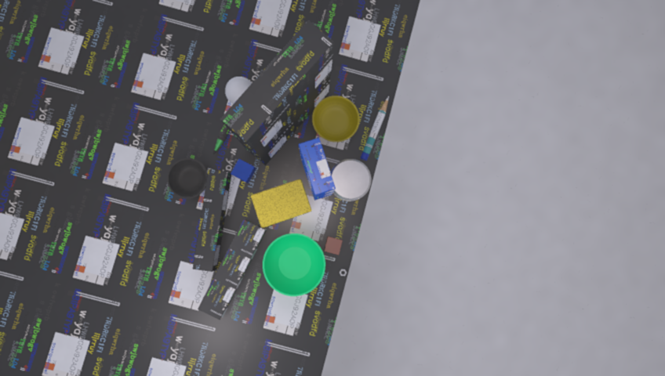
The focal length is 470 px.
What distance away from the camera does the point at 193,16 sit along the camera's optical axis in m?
0.998

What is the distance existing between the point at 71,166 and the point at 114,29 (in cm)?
29.9

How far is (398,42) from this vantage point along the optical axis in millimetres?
1013

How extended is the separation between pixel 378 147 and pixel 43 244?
70.7 centimetres

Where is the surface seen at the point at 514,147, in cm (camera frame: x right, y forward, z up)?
(63.4, 164.8, 14.1)

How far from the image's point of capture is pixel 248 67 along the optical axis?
0.994 meters

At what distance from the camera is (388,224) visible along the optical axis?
1.609 meters

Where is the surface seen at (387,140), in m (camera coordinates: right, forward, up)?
(0.188, 1.631, 0.164)

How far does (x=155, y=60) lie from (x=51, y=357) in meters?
0.632

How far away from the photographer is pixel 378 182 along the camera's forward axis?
161.8 cm

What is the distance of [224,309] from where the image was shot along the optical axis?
91.4cm

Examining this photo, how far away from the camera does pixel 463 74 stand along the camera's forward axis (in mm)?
1661

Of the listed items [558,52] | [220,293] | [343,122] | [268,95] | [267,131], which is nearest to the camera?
[268,95]

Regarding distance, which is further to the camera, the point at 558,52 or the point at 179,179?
the point at 558,52

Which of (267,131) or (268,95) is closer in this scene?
(268,95)

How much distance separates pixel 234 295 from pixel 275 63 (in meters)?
0.489

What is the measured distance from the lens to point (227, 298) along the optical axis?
916mm

